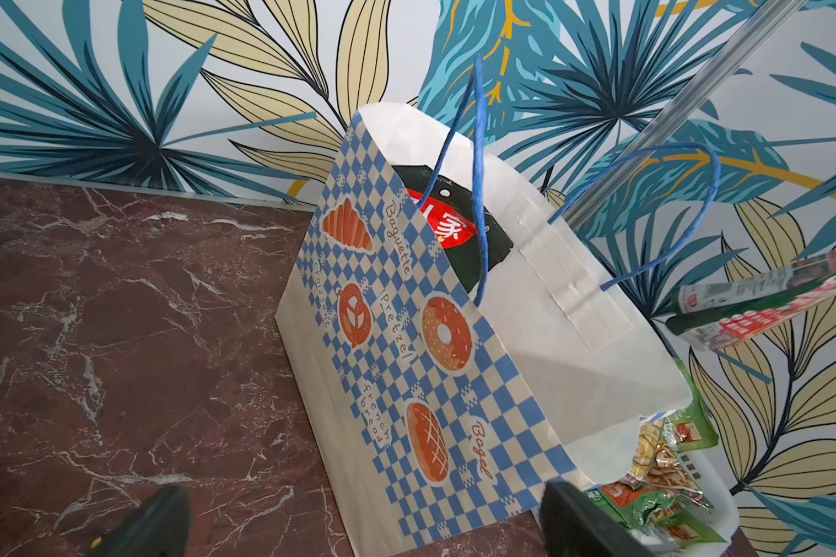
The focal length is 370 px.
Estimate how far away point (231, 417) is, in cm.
39.9
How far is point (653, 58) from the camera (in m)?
0.630
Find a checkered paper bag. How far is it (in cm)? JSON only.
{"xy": [462, 403], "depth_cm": 22.9}
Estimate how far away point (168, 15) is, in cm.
40.5
